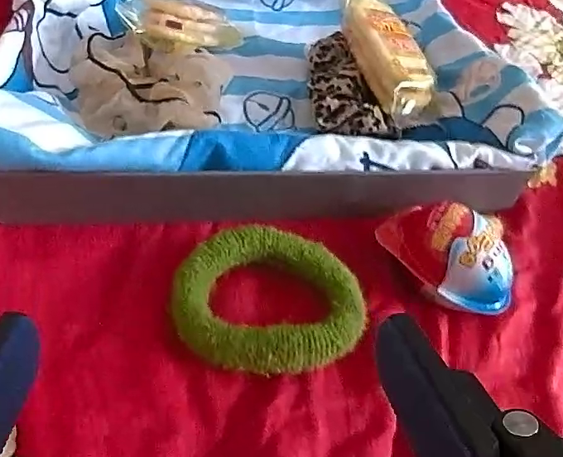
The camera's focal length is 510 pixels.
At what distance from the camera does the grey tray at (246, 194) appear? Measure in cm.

24.2 centimeters

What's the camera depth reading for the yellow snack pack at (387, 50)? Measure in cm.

28.1 centimeters

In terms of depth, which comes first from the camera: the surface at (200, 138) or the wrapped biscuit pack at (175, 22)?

The surface at (200, 138)

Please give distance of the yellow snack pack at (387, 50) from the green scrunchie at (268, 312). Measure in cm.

16.4 centimeters

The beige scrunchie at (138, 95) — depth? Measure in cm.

23.5 centimeters

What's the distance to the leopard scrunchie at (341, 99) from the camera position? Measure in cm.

29.3 centimeters

